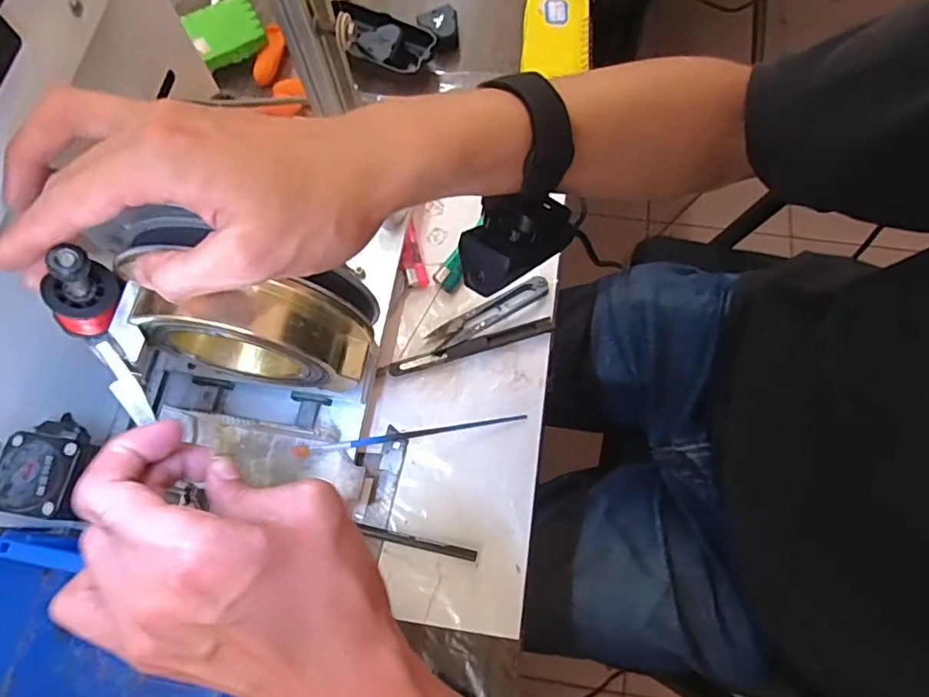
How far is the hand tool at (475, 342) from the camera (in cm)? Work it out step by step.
Opposite edges: (377, 375), (553, 322)
Physical span across the view ~ 14.0 cm
Span in pixels = sqrt((553 - 377)**2 + (375 - 322)**2) = 184 px
Focal length ~ 560 px
Distance from the camera = focal length * physical span / span in pixels = 560 * 14.0 / 184 = 42.6 cm
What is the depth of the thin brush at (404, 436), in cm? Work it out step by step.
Opposite edges: (290, 452), (524, 419)
Physical span across the view ~ 16.9 cm
Span in pixels = sqrt((524 - 290)**2 + (452 - 419)**2) = 236 px
Distance from the camera = focal length * physical span / span in pixels = 560 * 16.9 / 236 = 40.1 cm
